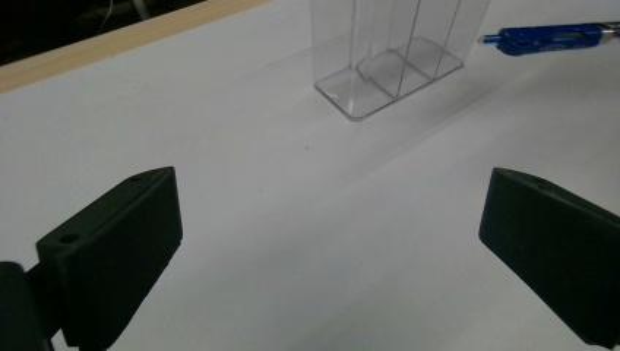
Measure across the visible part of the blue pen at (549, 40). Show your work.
True size ~ 1.3 cm
Edges: (548, 27), (550, 50)
Size in the image = sqrt((550 - 548)**2 + (50 - 27)**2) = 23 px
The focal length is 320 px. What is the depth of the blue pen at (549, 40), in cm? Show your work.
Depth = focal length * true size / size in the image = 320 * 1.3 / 23 = 18.1 cm
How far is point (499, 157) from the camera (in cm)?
21.8
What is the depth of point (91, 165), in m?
0.232
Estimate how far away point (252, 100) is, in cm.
26.8
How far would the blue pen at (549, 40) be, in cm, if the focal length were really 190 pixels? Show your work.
Depth = focal length * true size / size in the image = 190 * 1.3 / 23 = 10.7 cm
